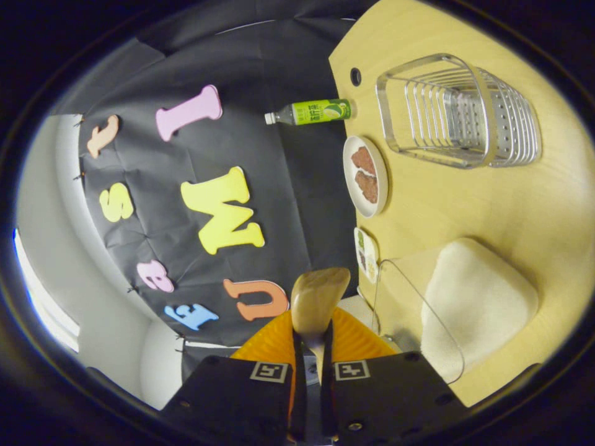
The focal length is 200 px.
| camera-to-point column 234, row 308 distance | 95.0 centimeters |
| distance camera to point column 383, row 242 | 49.4 centimeters |
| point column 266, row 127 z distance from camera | 62.6 centimeters |
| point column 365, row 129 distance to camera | 39.6 centimeters |
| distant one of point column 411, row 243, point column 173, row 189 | point column 173, row 189 |
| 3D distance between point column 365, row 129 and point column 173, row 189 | 76.4 centimeters |
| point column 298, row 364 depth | 6.5 centimeters |
